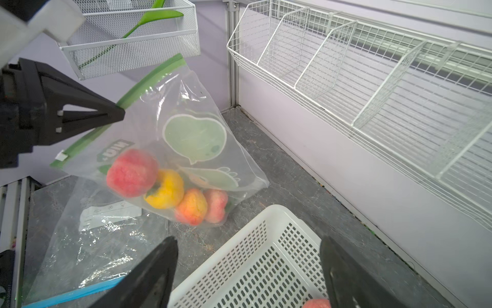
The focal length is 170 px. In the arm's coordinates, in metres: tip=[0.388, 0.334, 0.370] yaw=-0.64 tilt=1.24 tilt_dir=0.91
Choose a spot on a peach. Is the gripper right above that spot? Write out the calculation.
Peach: pixel (131, 173)
Where the gripper would land: below the picture
Offset right in the picture ≈ -0.166 m
Offset up in the picture ≈ 0.123 m
Picture right, in the arm's axes = (cos(yaw), sin(yaw)) = (cos(-0.64), sin(-0.64)) = (0.802, -0.597)
Picture up, in the arm's axes = (-sin(yaw), cos(yaw)) = (0.597, 0.802)
Move = offset right × picture right + offset up × picture up = -0.166 × (0.802, -0.597) + 0.123 × (0.597, 0.802) = (-0.060, 0.198) m
New position = tip + move = (0.388, 0.334) + (-0.060, 0.198) = (0.328, 0.532) m
Distance to move = √((-0.060)² + 0.198²) = 0.207 m
Lined up (within 0.02 m)? 0.207 ≥ 0.02, so no
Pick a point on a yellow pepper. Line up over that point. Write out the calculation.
Yellow pepper: pixel (166, 189)
Where the gripper would land: below the picture
Offset right in the picture ≈ -0.134 m
Offset up in the picture ≈ 0.132 m
Picture right, in the arm's axes = (cos(yaw), sin(yaw)) = (cos(-0.64), sin(-0.64)) = (0.802, -0.597)
Picture up, in the arm's axes = (-sin(yaw), cos(yaw)) = (0.597, 0.802)
Move = offset right × picture right + offset up × picture up = -0.134 × (0.802, -0.597) + 0.132 × (0.597, 0.802) = (-0.029, 0.186) m
New position = tip + move = (0.388, 0.334) + (-0.029, 0.186) = (0.359, 0.520) m
Distance to move = √((-0.029)² + 0.186²) = 0.188 m
Lined up to begin with (within 0.02 m)? 0.188 ≥ 0.02, so no
